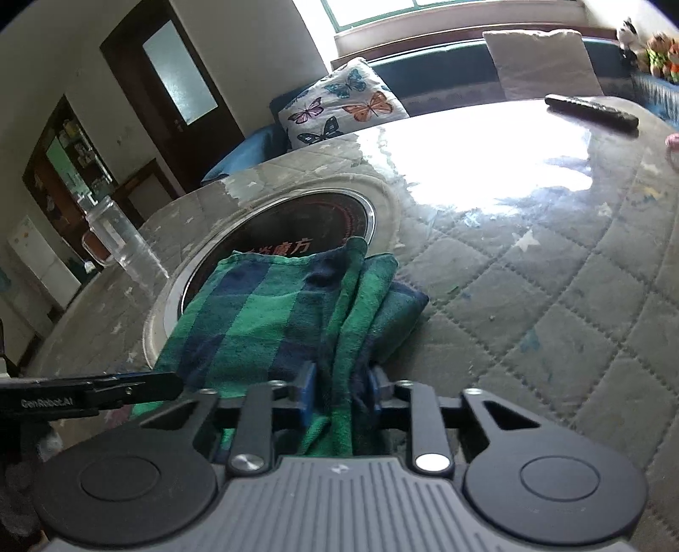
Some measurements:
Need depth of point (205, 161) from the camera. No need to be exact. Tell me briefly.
About 2.5 meters.
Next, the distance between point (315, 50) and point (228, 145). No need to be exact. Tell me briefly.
approx 1.1 meters
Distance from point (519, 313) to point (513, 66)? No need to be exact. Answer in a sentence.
I'd say 1.7 meters.
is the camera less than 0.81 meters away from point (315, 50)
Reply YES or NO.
NO
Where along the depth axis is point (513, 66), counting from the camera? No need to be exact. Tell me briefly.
1.1 meters from the camera.
